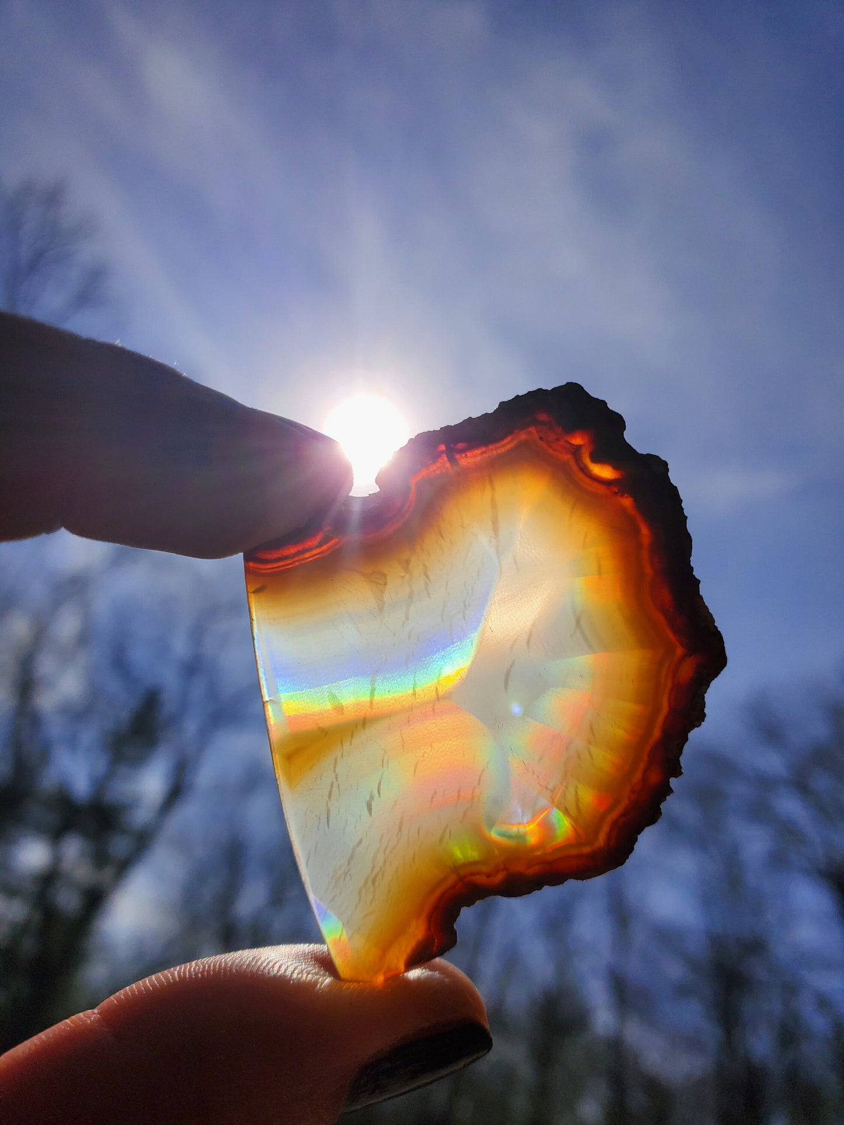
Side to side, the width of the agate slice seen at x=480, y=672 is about 4.7 centimetres.
